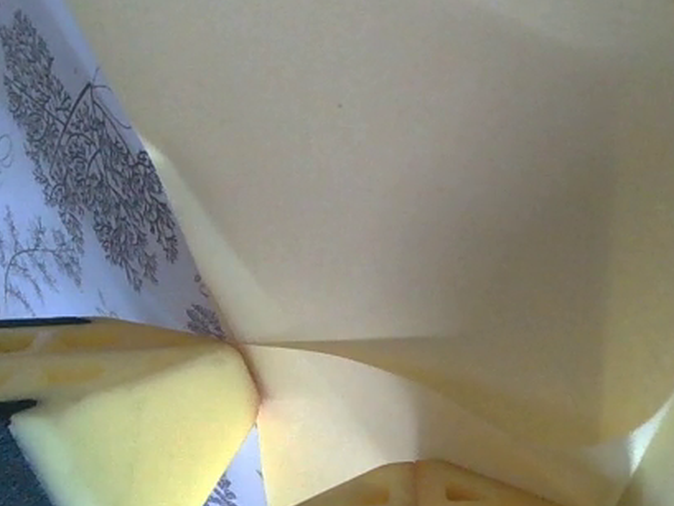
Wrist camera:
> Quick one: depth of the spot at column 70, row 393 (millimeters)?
Roughly 99 mm.
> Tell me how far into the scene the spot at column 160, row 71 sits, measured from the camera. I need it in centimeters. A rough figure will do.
Somewhere near 11 cm.
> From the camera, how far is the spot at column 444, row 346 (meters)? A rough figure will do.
Approximately 0.08 m.
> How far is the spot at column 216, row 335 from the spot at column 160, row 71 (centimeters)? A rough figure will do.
I'd say 5 cm.
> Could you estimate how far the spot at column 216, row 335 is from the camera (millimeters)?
About 131 mm from the camera.
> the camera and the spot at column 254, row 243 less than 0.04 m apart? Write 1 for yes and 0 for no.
0
